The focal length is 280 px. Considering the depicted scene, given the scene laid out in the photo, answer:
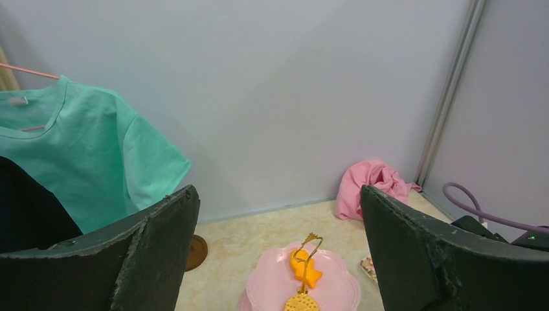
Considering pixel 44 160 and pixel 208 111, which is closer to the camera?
pixel 44 160

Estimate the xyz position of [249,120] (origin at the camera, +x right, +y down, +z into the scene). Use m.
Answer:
(-0.076, -0.091, 0.725)

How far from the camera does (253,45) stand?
64.1 cm

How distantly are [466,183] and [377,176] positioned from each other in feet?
0.88

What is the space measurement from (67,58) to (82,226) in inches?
13.57

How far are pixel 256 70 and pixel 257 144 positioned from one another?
0.644 feet

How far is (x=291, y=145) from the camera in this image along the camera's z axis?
797mm

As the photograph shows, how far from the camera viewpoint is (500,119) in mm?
717

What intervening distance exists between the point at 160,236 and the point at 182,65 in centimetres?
59.3

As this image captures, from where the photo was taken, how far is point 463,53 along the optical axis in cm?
77.6

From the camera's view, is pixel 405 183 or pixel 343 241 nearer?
pixel 343 241

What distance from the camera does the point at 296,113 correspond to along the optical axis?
75.4cm

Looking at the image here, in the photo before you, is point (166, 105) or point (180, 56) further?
point (166, 105)

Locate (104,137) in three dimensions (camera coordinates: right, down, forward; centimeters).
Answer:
(-29.1, -3.1, 46.3)

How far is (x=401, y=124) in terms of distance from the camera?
0.87 meters

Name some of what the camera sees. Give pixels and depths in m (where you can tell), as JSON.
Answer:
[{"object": "round yellow biscuit", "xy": [301, 302]}, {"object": "orange fish-shaped snack", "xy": [313, 275], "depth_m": 0.399}]

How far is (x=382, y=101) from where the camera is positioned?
0.81m

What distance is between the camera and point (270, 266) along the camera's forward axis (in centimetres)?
41.5
